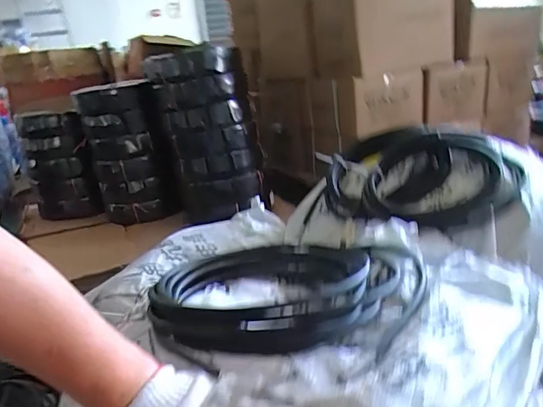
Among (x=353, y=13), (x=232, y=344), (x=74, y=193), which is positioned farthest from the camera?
(x=74, y=193)

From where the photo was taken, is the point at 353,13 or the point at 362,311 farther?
the point at 353,13

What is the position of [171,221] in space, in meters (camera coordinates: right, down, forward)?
(-0.445, 0.082, 2.076)

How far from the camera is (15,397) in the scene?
1.011 m

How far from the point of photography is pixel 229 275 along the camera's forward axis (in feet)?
2.228

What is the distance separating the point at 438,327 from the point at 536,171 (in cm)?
58.0

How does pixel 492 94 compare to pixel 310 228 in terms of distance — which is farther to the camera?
pixel 492 94

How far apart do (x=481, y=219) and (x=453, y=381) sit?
379 millimetres

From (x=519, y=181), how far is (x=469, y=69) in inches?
50.96

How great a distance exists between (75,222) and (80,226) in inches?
1.74

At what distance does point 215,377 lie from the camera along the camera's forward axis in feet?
1.393

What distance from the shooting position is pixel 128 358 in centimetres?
41.4

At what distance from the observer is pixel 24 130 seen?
2.137 metres

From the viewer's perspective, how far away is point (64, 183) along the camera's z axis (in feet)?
7.186

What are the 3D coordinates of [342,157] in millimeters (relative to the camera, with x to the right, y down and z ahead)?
(159, -102, 1045)

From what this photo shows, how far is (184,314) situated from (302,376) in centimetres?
14.4

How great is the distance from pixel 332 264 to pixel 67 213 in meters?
1.919

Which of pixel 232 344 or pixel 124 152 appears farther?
pixel 124 152

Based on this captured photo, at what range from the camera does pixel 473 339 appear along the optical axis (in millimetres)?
484

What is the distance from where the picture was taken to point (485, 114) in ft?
6.776

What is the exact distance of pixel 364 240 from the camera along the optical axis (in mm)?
723

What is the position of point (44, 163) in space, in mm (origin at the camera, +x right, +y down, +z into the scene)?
(-1058, -189, 2164)

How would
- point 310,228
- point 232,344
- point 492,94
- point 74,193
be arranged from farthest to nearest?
point 74,193 → point 492,94 → point 310,228 → point 232,344
